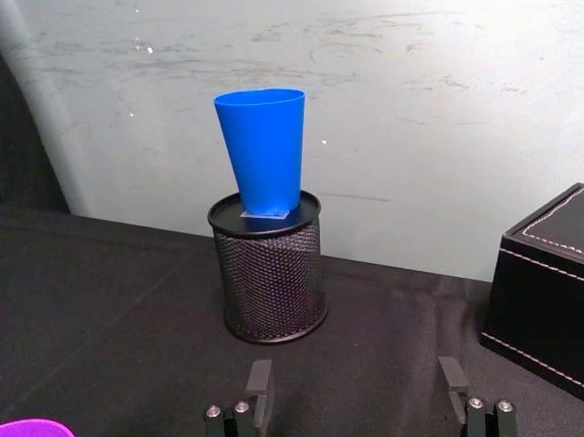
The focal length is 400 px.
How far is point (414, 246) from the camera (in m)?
0.685
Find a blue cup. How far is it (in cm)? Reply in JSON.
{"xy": [261, 120], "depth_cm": 25.6}
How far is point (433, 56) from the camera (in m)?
0.530
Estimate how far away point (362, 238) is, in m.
0.717
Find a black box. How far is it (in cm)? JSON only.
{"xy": [569, 316], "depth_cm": 24.2}
